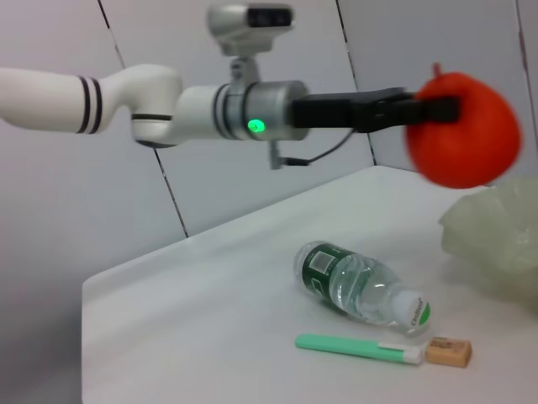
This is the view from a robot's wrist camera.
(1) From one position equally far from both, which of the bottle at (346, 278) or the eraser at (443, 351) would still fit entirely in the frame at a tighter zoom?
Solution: the eraser
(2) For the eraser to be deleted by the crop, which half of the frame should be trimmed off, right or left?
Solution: right
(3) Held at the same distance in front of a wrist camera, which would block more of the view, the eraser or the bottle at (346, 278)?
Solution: the bottle
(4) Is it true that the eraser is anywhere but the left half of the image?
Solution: yes
